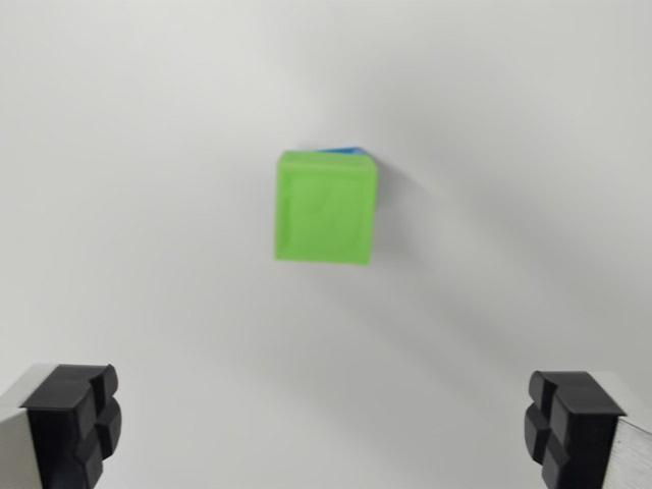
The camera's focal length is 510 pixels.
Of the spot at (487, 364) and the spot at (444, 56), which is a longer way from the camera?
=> The spot at (487, 364).
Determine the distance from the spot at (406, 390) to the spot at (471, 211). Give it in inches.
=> 6.2 inches.
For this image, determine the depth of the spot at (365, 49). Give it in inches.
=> 14.0 inches.
